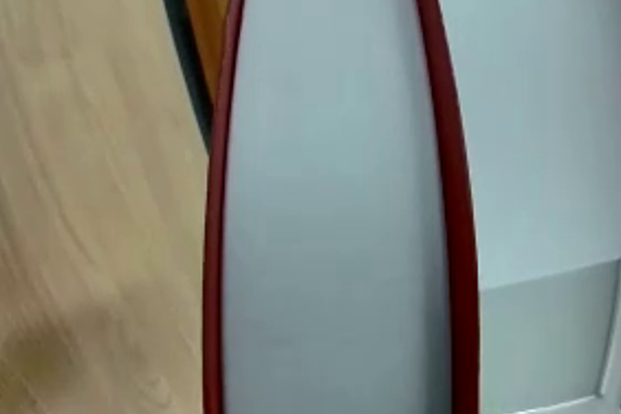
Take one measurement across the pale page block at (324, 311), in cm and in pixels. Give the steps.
True size ~ 6.9 cm
Edges: (203, 311), (478, 311)
Size in the image = 478 - 203 = 275 px
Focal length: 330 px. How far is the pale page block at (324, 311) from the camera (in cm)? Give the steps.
Depth = focal length * true size / size in the image = 330 * 6.9 / 275 = 8.3 cm
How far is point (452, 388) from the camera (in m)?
0.08
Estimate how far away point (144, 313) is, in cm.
30.5
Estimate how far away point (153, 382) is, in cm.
30.0
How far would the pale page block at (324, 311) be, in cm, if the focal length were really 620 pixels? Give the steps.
Depth = focal length * true size / size in the image = 620 * 6.9 / 275 = 15.6 cm
